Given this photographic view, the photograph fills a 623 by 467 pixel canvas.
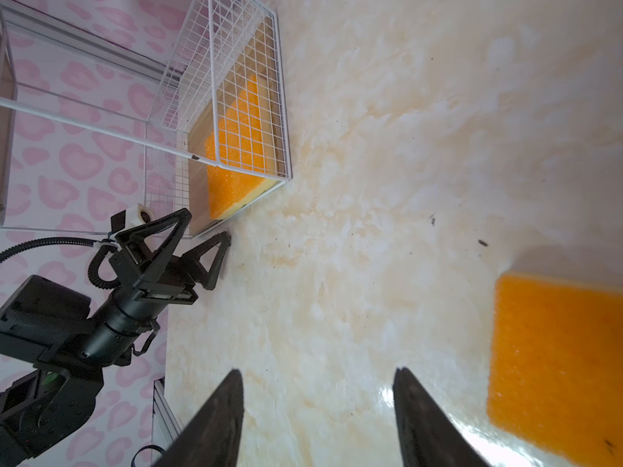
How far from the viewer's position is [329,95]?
245 millimetres

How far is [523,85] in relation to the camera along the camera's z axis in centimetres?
13.6

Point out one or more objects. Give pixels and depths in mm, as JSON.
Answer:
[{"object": "loose orange sponge", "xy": [592, 372], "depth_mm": 102}]

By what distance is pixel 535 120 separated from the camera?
0.432 feet

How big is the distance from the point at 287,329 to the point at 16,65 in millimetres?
707

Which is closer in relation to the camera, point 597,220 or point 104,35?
point 597,220

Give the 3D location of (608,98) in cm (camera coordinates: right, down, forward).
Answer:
(13.2, -5.6, 11.3)

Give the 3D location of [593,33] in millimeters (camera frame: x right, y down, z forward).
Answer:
(130, -86, 118)

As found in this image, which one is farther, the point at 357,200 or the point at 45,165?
the point at 45,165

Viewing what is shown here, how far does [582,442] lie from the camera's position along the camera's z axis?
4.07 inches

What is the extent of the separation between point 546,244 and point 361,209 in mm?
117

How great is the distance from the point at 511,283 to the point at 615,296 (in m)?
0.03

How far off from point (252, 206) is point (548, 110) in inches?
11.54

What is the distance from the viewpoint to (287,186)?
0.29 meters

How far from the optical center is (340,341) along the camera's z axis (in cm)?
22.4

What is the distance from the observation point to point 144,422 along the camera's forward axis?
2.243 feet

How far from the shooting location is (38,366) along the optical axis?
0.28 m

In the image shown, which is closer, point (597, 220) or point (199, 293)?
point (597, 220)
